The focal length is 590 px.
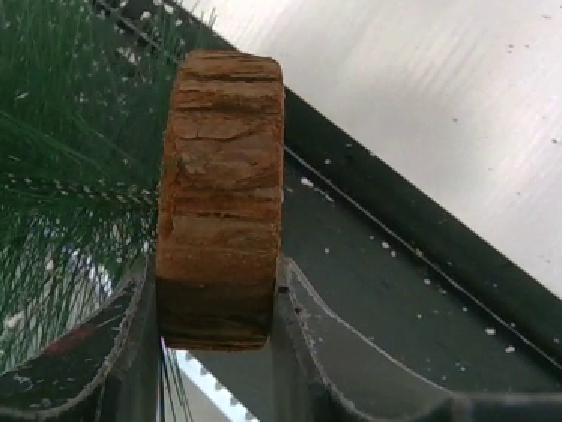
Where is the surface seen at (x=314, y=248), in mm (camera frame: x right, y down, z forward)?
(15, 17, 278)

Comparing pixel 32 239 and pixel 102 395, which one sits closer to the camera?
pixel 102 395

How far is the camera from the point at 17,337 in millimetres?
160

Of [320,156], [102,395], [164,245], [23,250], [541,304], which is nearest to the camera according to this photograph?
[102,395]

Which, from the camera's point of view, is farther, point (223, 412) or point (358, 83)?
point (223, 412)

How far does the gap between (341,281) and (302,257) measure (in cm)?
2.1

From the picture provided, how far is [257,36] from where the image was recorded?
279mm

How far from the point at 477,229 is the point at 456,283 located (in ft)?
0.081

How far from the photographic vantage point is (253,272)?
0.401 ft

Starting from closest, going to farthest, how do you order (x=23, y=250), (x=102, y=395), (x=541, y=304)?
(x=102, y=395)
(x=23, y=250)
(x=541, y=304)

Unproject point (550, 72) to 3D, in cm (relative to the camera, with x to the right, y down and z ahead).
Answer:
(10.3, -5.3, 23.1)

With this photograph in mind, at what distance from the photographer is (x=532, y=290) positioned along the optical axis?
0.809ft

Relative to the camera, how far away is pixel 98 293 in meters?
0.166

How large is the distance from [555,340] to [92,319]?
0.684 feet

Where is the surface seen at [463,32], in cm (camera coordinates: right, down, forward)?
(7.4, -7.3, 24.1)

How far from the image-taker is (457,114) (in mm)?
247

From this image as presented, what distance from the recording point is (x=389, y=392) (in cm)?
7.2

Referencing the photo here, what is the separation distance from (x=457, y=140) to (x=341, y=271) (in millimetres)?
77

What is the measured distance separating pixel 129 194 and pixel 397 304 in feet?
0.477

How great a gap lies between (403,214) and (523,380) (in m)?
0.083

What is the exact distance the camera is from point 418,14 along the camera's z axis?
0.247 meters

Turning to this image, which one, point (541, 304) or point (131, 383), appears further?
point (541, 304)

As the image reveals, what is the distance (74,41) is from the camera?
16.3cm
